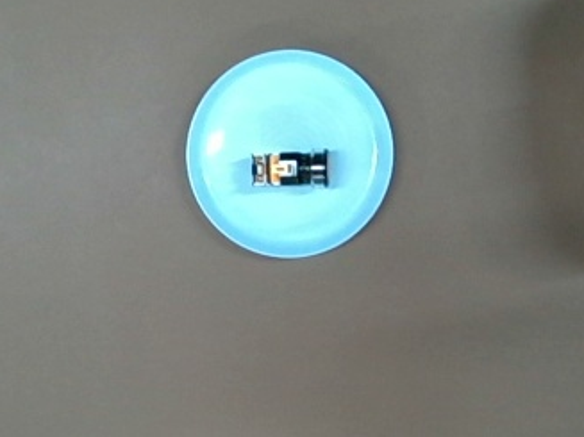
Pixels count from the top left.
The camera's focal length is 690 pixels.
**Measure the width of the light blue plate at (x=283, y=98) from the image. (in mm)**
It measures about 185mm.

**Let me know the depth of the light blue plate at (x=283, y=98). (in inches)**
I'd estimate 24.7in.

